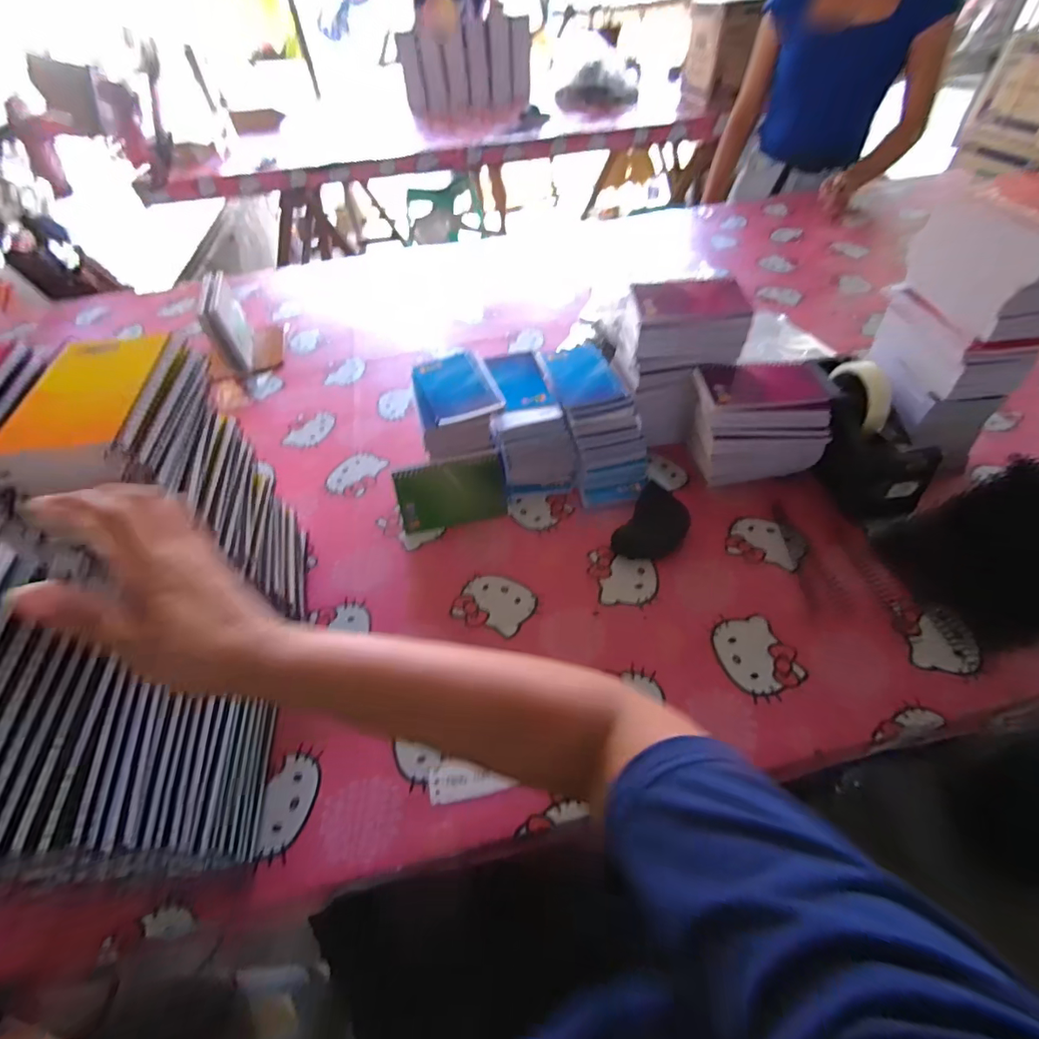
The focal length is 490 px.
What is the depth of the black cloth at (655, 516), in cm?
57.1
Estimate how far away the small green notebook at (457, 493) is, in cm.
60.1
